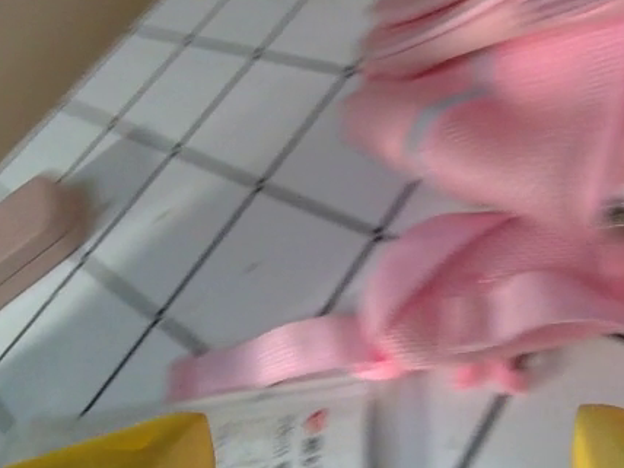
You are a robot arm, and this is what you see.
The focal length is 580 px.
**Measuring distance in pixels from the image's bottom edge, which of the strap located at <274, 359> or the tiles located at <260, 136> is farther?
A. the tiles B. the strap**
A

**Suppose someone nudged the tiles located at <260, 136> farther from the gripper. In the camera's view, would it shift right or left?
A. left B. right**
A

